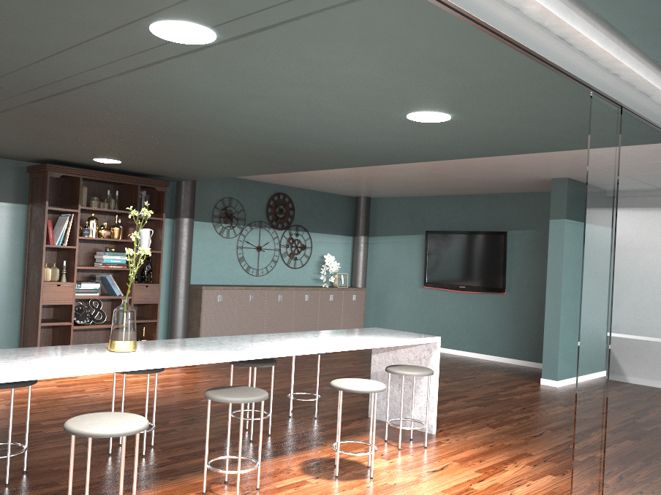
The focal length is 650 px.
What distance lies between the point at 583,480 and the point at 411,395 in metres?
2.40

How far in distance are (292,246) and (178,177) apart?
2409mm

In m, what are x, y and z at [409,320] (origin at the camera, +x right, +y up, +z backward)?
(1.16, -1.08, -9.52)

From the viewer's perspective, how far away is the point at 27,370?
2.60m

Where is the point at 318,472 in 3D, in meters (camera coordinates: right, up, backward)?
(-0.07, -1.28, -3.67)

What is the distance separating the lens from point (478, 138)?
4110 mm

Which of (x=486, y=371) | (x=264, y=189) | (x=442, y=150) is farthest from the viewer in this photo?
(x=264, y=189)

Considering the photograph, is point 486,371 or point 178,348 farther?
point 486,371

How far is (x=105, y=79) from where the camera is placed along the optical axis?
10.6ft

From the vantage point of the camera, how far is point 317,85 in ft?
10.2

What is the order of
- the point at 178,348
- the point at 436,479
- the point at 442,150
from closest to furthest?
the point at 178,348 → the point at 436,479 → the point at 442,150

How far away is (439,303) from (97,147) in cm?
538

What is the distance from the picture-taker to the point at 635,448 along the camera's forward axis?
2.78 meters

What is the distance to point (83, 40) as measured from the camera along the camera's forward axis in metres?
2.63

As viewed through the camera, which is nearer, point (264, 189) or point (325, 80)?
point (325, 80)

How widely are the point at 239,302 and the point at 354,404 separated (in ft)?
9.85

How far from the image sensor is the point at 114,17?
92.5 inches

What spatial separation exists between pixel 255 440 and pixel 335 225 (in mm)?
5880

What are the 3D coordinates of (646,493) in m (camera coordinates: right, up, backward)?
(1.43, -1.11, -2.89)

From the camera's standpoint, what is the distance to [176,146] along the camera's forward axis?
16.8 feet

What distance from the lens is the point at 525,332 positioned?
823 centimetres

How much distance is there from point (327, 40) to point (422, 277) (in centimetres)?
718

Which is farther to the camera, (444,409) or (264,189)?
(264,189)
